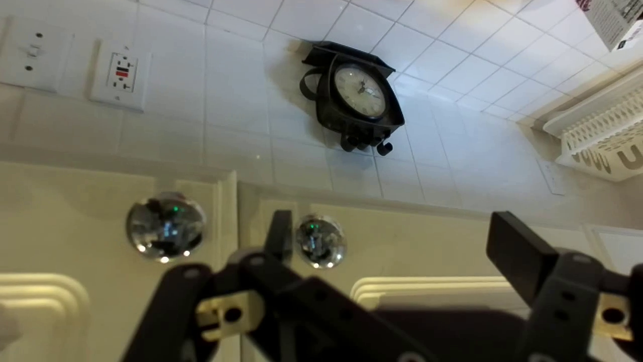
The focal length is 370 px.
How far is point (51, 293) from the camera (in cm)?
13.5
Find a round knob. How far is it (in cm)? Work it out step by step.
Location: (322, 241)
Endpoints: (311, 214), (330, 267)
Size in pixels = sqrt((330 - 311)**2 + (267 - 214)**2) = 56 px
Actual size ~ 3.1 cm
Distance = focal length * actual size / size in pixels = 370 * 3.1 / 56 = 20.5 cm
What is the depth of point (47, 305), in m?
0.134
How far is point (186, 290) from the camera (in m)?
0.100
